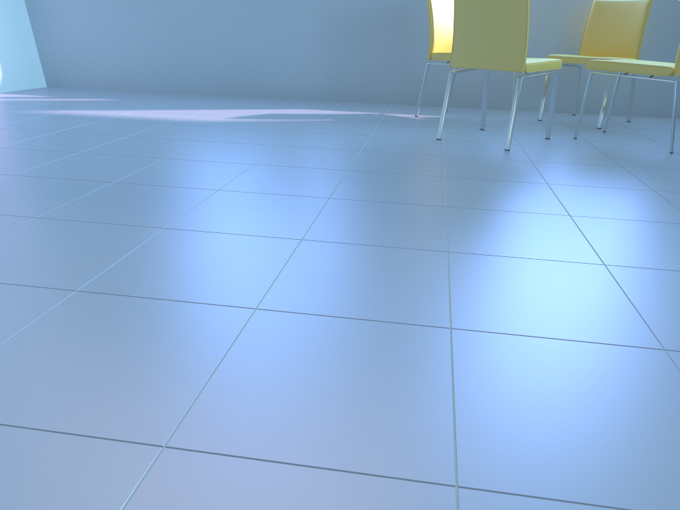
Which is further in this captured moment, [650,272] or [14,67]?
[14,67]

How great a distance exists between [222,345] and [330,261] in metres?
0.42

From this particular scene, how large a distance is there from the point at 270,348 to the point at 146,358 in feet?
0.63

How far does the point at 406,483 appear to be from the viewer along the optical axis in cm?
68

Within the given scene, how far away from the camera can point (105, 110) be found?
3.40m

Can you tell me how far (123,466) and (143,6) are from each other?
4.16 metres

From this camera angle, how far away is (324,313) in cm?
107

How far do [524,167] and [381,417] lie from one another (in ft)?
5.75

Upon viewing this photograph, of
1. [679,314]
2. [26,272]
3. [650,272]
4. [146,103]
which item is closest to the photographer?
[679,314]

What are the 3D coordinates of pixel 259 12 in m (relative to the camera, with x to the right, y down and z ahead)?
(-0.55, -1.66, 4.05)

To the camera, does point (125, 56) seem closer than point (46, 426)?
No

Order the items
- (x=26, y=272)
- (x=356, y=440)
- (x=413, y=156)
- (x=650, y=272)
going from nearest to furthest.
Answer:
(x=356, y=440)
(x=26, y=272)
(x=650, y=272)
(x=413, y=156)

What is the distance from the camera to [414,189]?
1.92 meters

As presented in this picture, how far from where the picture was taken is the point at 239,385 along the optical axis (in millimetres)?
846

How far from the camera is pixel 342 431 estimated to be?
76 centimetres

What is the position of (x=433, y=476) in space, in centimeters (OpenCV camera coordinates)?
(11, 26, 69)

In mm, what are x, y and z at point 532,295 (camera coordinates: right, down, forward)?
(383, 80, 1173)

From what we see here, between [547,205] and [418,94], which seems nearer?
[547,205]

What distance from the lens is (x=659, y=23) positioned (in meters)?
3.69

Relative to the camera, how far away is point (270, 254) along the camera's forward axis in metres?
1.34

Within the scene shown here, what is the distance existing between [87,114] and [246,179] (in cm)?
173

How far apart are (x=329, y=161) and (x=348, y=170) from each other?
0.51 feet

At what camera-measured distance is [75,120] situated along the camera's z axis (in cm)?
303
